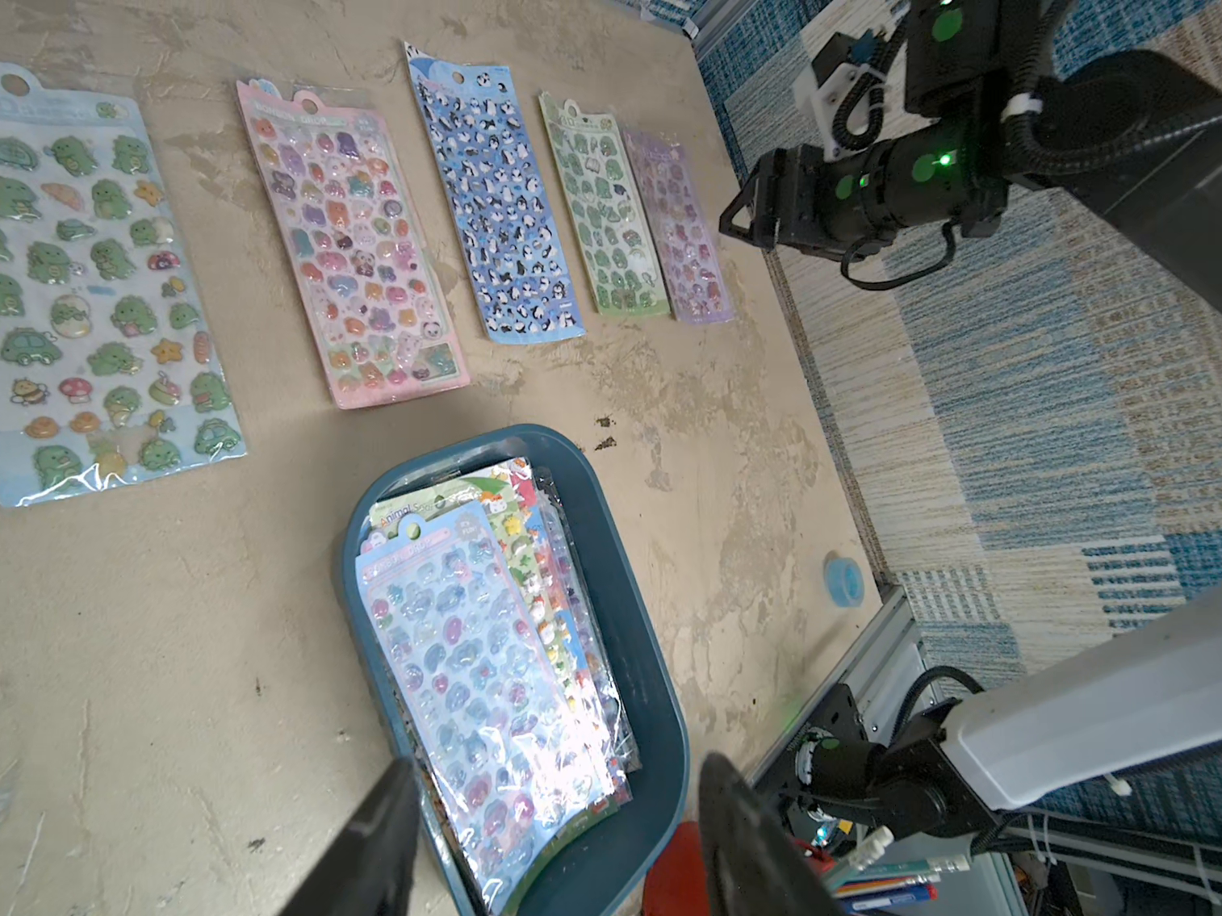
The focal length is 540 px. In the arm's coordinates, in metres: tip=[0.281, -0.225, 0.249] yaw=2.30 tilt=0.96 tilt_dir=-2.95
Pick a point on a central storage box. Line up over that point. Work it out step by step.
Central storage box: at (568, 888)
Where the gripper would land: (293, 701)
Gap right in the picture: about 0.143 m
Gap up in the picture: about -0.095 m
Picture right, in the arm's axes = (cos(yaw), sin(yaw)) = (cos(2.30), sin(2.30)) = (-0.666, 0.746)
Picture up, in the arm's axes = (-sin(yaw), cos(yaw)) = (-0.746, -0.666)
Move = gap right * picture right + gap up * picture up = 0.143 * (-0.666, 0.746) + (-0.095) * (-0.746, -0.666) = (-0.024, 0.170) m
Goal = tip + move = (0.281, -0.225) + (-0.024, 0.170) = (0.257, -0.055) m
Distance to move = sqrt((-0.024)^2 + 0.170^2) = 0.172 m
Lined up to begin with (within 0.02 m)? 0.172 >= 0.02, so no
